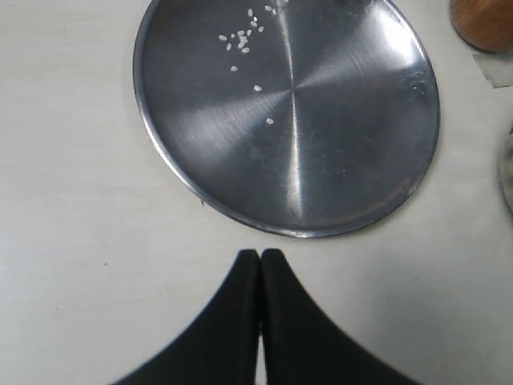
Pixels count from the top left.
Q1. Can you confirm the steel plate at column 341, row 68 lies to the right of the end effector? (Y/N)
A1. Y

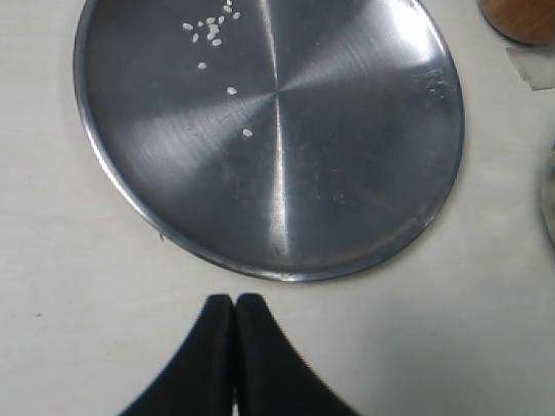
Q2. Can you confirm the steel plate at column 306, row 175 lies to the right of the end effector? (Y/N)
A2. Y

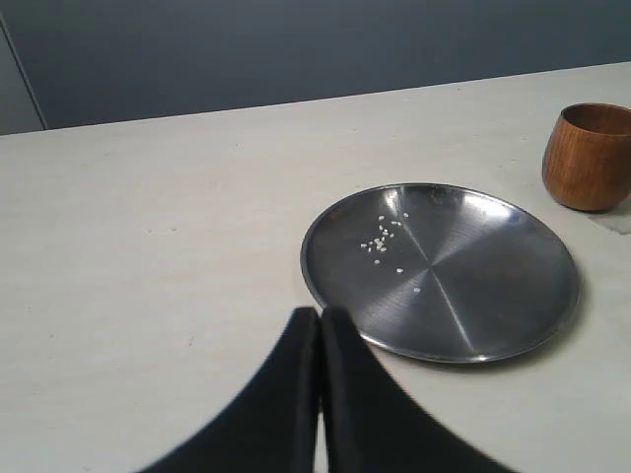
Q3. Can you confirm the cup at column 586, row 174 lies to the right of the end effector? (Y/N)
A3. Y

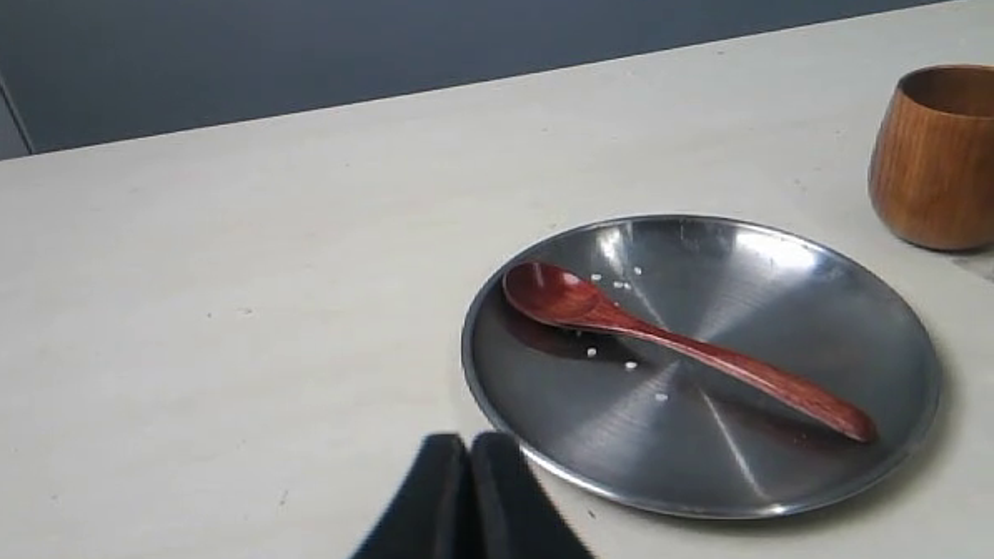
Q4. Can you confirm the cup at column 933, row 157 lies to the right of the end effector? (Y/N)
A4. Y

